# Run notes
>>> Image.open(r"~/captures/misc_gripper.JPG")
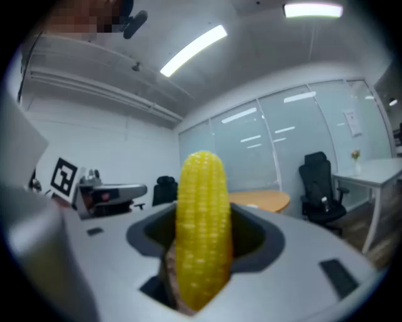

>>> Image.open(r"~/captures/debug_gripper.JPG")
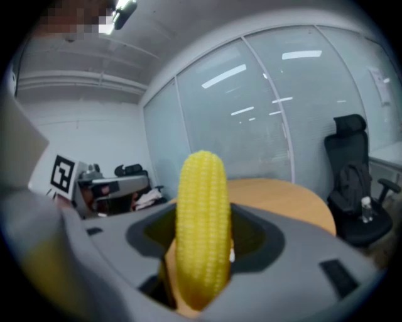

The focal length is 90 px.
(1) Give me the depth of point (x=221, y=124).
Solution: approx. 98 cm
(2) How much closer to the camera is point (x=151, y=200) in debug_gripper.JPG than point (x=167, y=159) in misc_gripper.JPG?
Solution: 104 cm
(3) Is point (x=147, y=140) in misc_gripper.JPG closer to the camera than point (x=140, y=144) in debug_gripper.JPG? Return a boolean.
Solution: false
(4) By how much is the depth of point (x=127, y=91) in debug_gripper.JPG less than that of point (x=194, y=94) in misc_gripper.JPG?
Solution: 103 cm
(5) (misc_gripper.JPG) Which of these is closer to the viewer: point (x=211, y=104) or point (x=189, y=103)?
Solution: point (x=211, y=104)
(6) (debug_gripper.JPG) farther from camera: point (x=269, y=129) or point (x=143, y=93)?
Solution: point (x=143, y=93)
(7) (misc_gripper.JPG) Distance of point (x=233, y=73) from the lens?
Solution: approx. 184 cm
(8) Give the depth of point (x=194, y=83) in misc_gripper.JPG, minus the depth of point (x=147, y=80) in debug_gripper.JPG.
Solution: 76 cm
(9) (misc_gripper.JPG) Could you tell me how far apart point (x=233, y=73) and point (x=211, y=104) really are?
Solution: approx. 103 cm
